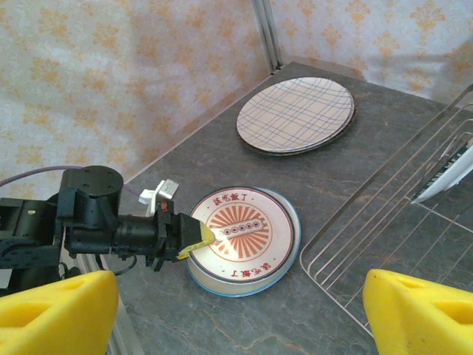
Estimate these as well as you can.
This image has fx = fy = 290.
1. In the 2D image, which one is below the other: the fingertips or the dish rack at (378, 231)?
The fingertips
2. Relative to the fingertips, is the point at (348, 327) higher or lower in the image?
Lower
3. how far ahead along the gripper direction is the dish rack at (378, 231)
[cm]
29.1 cm
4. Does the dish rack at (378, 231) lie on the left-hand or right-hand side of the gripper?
Right
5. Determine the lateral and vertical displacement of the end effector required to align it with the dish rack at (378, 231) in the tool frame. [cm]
Right: 21.4 cm, then down: 19.8 cm
